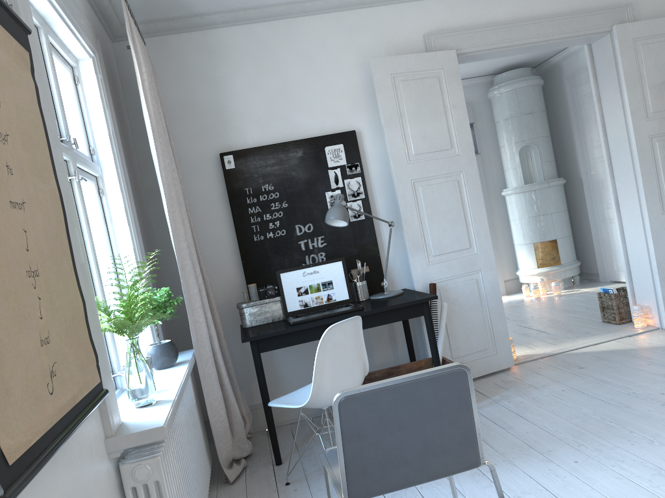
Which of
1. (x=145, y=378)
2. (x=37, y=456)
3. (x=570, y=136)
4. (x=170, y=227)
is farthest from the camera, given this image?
(x=570, y=136)

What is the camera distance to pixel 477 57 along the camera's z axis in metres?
4.32

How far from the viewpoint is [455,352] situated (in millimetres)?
4060

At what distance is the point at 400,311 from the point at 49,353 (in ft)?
7.51

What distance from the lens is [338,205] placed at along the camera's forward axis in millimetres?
3548

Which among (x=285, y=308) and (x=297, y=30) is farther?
(x=297, y=30)

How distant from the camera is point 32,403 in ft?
4.00

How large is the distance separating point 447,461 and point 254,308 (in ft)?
6.73

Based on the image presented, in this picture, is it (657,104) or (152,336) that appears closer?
(152,336)

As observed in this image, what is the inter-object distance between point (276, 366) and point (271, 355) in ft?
0.30

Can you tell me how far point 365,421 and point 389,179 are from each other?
268 cm

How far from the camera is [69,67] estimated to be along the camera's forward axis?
2827 millimetres

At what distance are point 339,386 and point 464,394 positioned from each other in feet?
3.73

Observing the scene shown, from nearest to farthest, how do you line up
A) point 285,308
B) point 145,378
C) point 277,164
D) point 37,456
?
point 37,456 < point 145,378 < point 285,308 < point 277,164

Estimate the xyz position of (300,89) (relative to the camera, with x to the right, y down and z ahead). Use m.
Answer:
(-0.22, -1.18, 4.00)

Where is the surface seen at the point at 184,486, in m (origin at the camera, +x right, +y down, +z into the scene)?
(-0.56, 0.86, 2.18)

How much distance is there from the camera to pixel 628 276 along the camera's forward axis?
187 inches

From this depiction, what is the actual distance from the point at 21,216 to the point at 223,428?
6.93 feet

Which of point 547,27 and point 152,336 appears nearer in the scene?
point 152,336

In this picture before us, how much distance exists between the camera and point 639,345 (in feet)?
13.7

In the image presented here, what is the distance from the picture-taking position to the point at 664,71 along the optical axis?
437 centimetres

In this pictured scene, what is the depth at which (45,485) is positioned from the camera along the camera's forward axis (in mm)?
1269

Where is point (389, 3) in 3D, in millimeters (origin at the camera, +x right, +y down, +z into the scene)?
(403, -1817, 4080)
